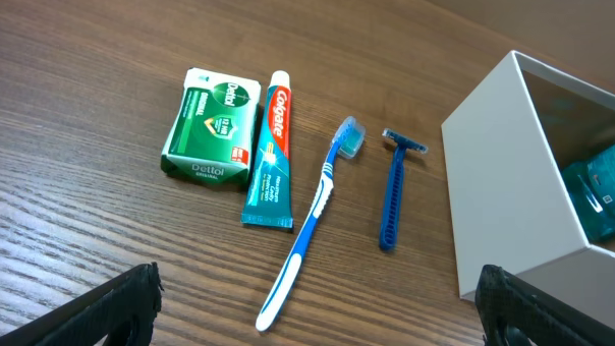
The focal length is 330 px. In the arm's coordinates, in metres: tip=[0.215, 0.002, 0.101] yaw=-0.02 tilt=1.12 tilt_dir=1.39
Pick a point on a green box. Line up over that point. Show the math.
Green box: pixel (208, 147)
Going straight down, the gripper lands at: (253, 341)
Error right in the image ≈ -0.047 m
Error up in the image ≈ 0.107 m
Image right, in the arm's axes = (cos(yaw), sin(yaw)) = (cos(-0.02), sin(-0.02)) = (1.000, -0.020)
Image up, in the arm's axes = (-sin(yaw), cos(yaw)) = (0.020, 1.000)
Move = error right × image right + error up × image up = -0.047 × (1.000, -0.020) + 0.107 × (0.020, 1.000) = (-0.045, 0.108) m
Goal = tip + move = (0.215, 0.002) + (-0.045, 0.108) = (0.170, 0.110) m
Length of the move = √((-0.045)² + 0.108²) = 0.117 m
Lined up before the move (within 0.02 m)? 0.117 ≥ 0.02, so no
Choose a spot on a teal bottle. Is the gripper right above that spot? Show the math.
Teal bottle: pixel (603, 179)
Going straight down, the gripper lands at: (253, 341)
Error right in the image ≈ 0.300 m
Error up in the image ≈ 0.143 m
Image right, in the arm's axes = (cos(yaw), sin(yaw)) = (cos(-0.02), sin(-0.02)) = (1.000, -0.020)
Image up, in the arm's axes = (-sin(yaw), cos(yaw)) = (0.020, 1.000)
Move = error right × image right + error up × image up = 0.300 × (1.000, -0.020) + 0.143 × (0.020, 1.000) = (0.303, 0.137) m
Goal = tip + move = (0.215, 0.002) + (0.303, 0.137) = (0.518, 0.139) m
Length of the move = √(0.303² + 0.137²) = 0.333 m
Lined up (within 0.02 m)? 0.333 ≥ 0.02, so no
